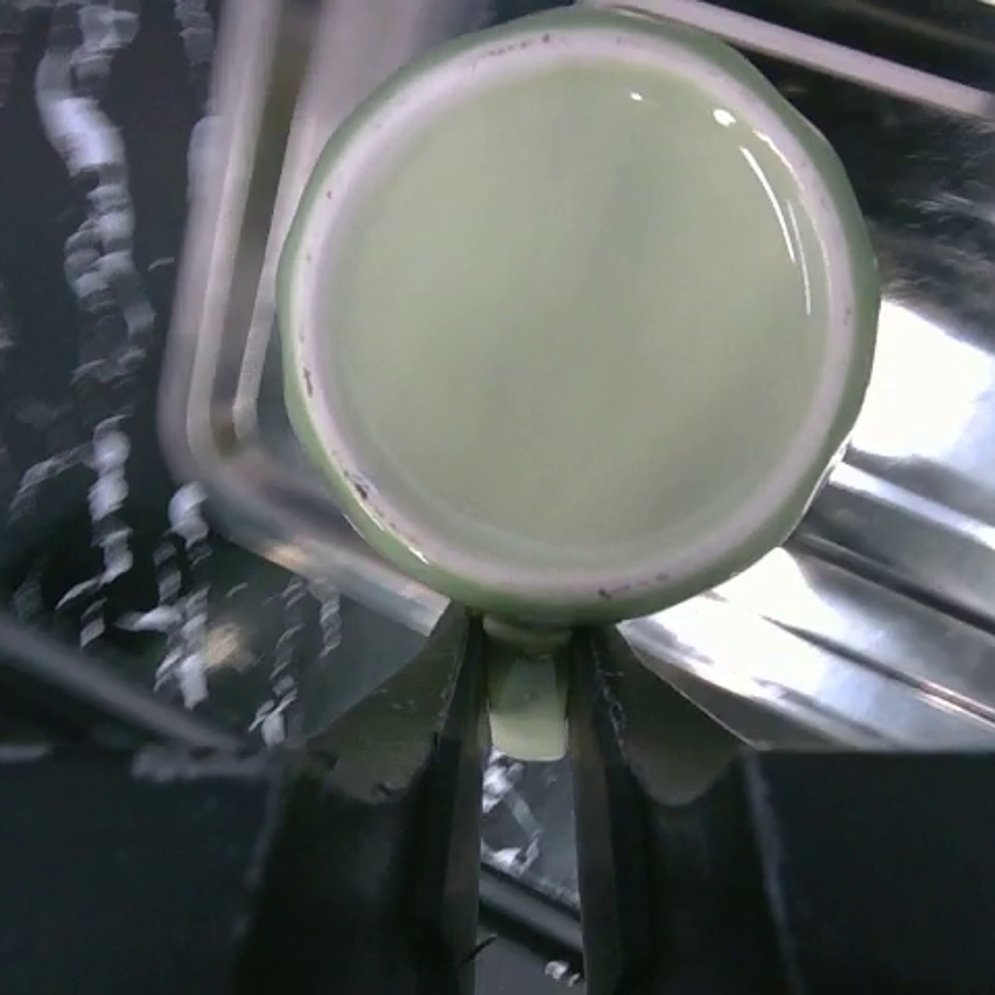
light green mug (x, y) ... (573, 311)
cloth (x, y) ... Can't see any cloth
